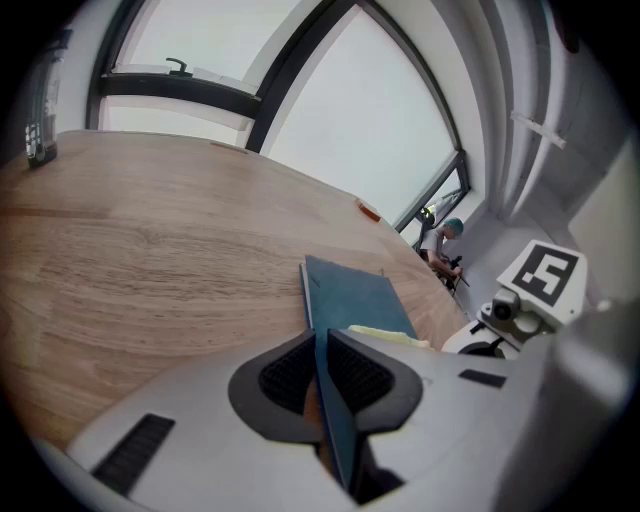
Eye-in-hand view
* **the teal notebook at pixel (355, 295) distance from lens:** 15.2 cm
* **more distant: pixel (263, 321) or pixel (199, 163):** pixel (199, 163)
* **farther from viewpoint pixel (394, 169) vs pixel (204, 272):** pixel (394, 169)
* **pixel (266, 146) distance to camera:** 68.0 cm
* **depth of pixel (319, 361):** 10.5 cm
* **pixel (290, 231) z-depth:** 20.3 cm
